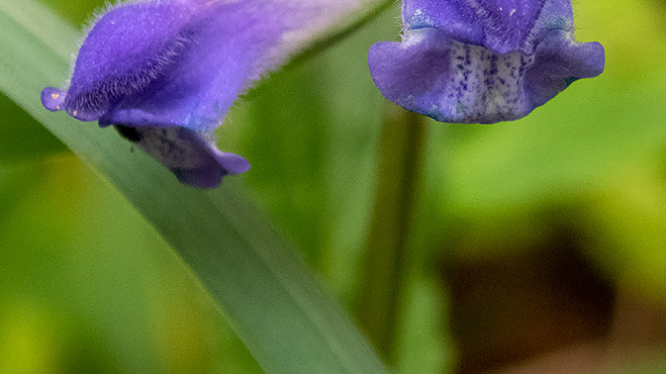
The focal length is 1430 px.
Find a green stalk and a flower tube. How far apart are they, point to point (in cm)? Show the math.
Green stalk: pixel (390, 231), depth ~ 7.6 cm
Flower tube: pixel (209, 54), depth ~ 6.1 cm
Offset across the image ~ 1.2 cm
Depth offset = 7.6 - 6.1 = 1.5 cm
Total distance = sqrt(offset across the image**2 + depth offset**2) = sqrt(1.2**2 + 1.5**2) = 1.9 cm
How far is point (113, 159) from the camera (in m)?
0.064
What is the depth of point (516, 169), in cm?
11.1
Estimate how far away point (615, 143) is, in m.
0.111
